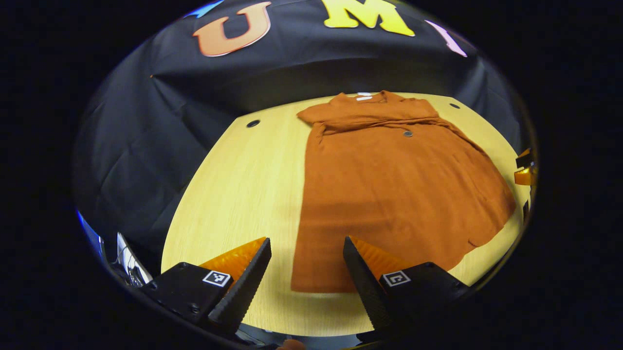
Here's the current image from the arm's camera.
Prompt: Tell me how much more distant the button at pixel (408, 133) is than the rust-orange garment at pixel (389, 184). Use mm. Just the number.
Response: 68

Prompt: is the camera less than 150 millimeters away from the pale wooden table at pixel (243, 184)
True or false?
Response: False.

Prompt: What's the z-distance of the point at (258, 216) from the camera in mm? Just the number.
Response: 227

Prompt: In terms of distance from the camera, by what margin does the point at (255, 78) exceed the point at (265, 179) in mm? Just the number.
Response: 170

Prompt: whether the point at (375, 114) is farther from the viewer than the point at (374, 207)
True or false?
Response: True.

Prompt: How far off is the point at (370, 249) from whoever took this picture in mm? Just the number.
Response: 108

